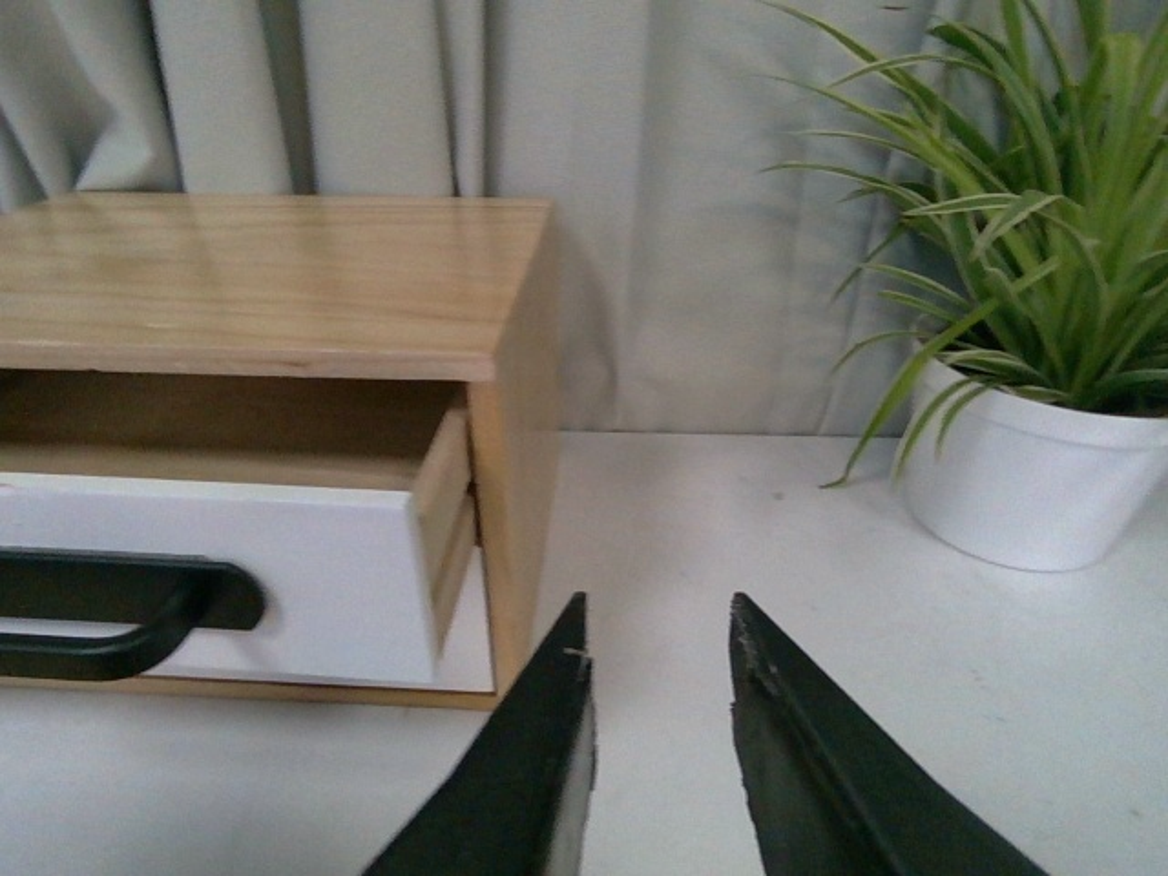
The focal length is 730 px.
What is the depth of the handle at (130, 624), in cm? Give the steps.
Physical size ≈ 3.8 cm
Opposite edges: (129, 675), (132, 555)
Size in the image = sqrt((132 - 129)^2 + (675 - 555)^2) = 120 px
Depth = focal length * physical size / size in the image = 730 * 3.8 / 120 = 23.1 cm
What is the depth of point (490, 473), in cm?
30.1
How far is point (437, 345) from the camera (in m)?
0.281
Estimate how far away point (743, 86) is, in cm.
49.1
